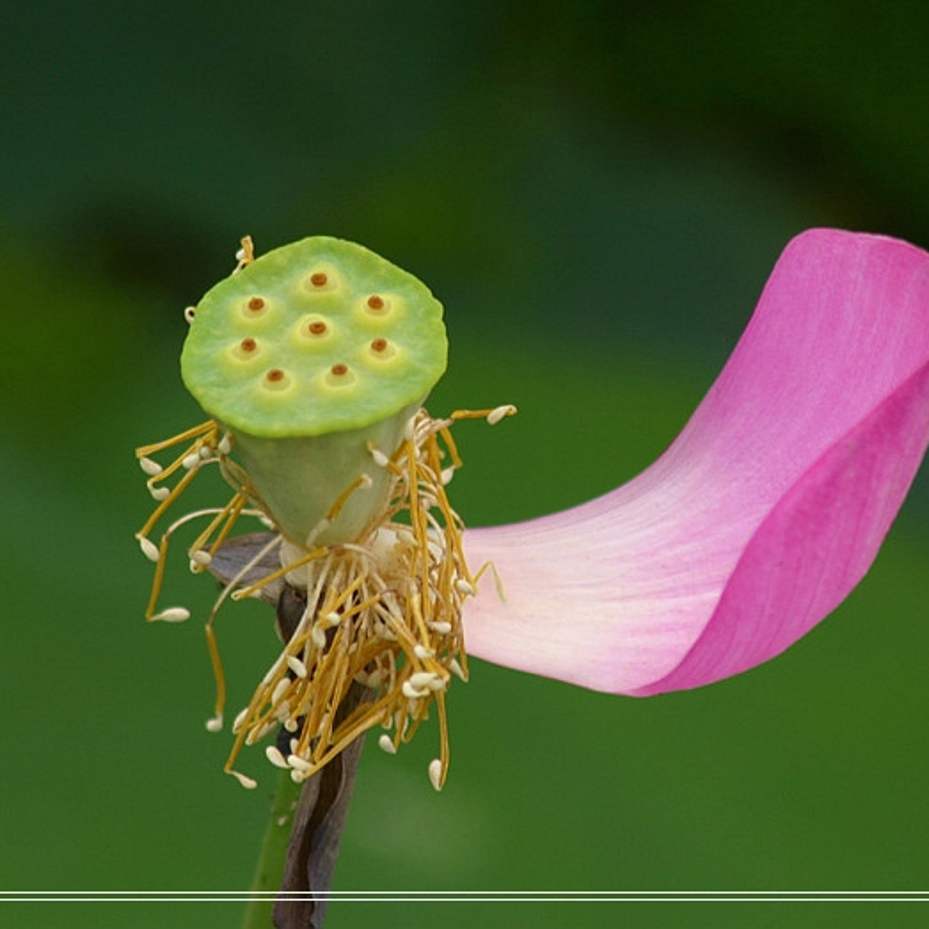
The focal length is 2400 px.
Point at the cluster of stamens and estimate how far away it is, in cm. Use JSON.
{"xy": [343, 603], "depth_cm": 30.9}
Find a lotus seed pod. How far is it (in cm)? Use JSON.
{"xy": [315, 379], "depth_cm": 29.4}
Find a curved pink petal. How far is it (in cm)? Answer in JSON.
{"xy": [746, 485], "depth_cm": 32.0}
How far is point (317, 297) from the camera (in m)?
0.304
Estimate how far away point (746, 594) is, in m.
0.266
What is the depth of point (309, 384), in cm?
29.4
